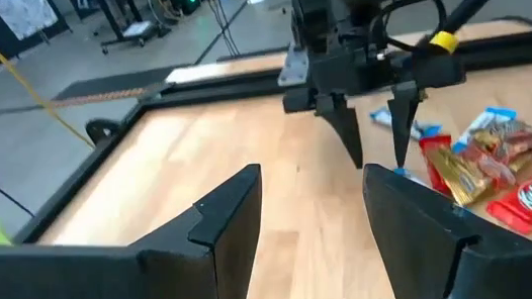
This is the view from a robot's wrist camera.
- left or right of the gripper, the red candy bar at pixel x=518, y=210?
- Right.
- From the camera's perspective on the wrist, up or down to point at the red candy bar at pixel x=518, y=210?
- Down.
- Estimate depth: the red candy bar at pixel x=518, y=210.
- Approx. 29.5 cm.
